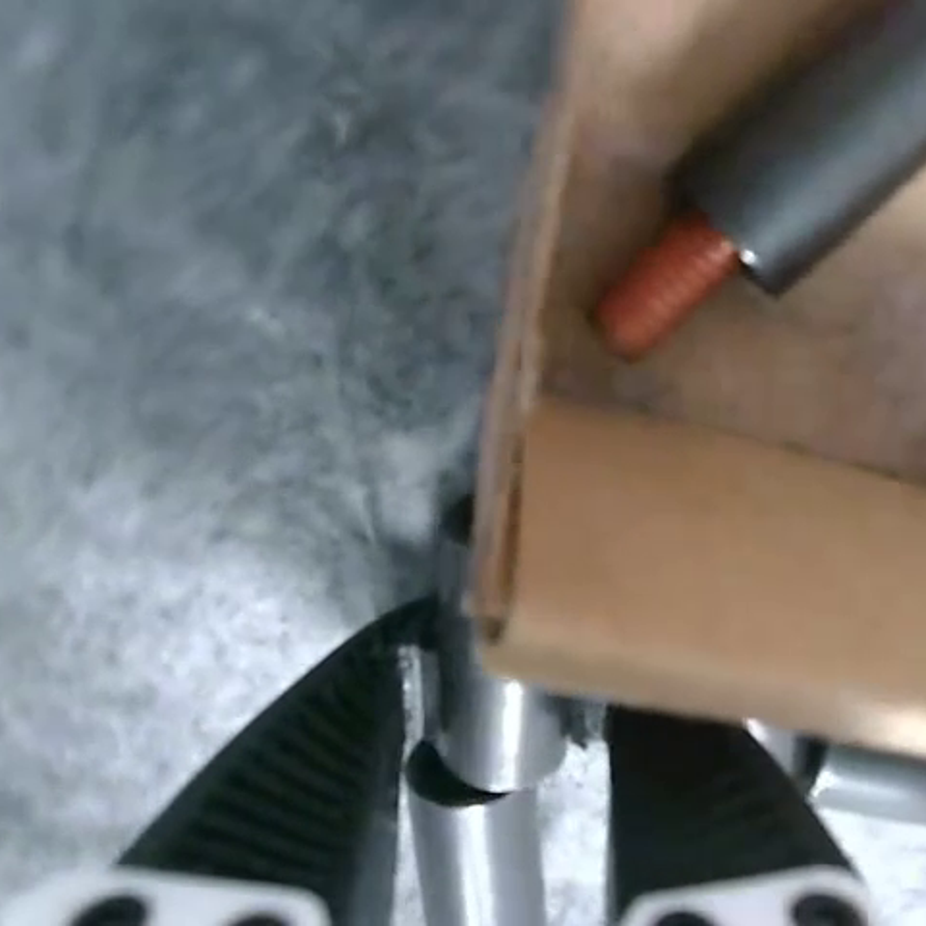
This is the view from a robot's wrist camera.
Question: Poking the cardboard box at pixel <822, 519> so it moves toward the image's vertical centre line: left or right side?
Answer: Right.

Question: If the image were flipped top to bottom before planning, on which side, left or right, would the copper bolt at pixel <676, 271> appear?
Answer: Right.

